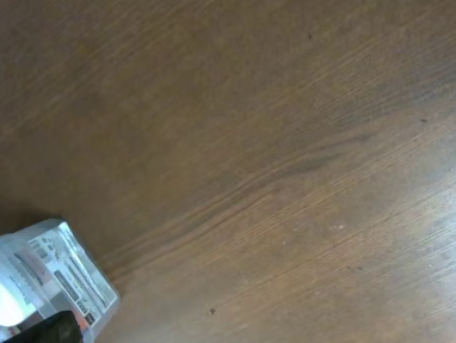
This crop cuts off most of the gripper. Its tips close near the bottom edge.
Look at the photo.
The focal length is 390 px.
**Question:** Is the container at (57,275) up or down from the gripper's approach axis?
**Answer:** down

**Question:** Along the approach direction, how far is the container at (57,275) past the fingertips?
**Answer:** 20.1 cm

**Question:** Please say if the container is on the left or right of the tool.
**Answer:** left

